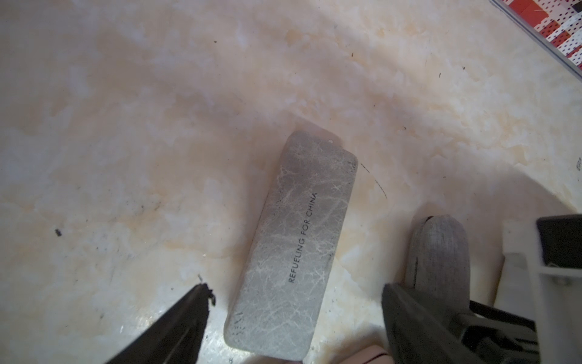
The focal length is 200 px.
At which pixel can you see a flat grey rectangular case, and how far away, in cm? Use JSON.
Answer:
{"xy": [296, 240], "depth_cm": 15.7}

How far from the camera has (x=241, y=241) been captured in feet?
0.583

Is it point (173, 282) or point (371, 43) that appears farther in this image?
point (371, 43)

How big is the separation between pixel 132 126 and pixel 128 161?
27mm

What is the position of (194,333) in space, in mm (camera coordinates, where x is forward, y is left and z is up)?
(84, 41, -60)

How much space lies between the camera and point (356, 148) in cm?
21.8

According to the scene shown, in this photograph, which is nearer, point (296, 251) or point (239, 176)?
point (296, 251)

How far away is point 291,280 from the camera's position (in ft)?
0.501

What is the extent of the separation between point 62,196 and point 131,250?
0.059 metres

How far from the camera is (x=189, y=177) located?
17.1cm

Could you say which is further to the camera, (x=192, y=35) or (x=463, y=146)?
(x=463, y=146)

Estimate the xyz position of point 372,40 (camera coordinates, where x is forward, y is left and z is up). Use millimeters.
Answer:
(238, -93, 152)

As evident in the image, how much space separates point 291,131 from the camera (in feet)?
0.656

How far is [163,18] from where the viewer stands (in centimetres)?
17.8

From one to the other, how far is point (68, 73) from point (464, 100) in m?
0.415

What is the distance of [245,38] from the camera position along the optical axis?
0.646 feet

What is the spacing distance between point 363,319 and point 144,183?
230mm

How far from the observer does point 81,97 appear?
15.6 centimetres
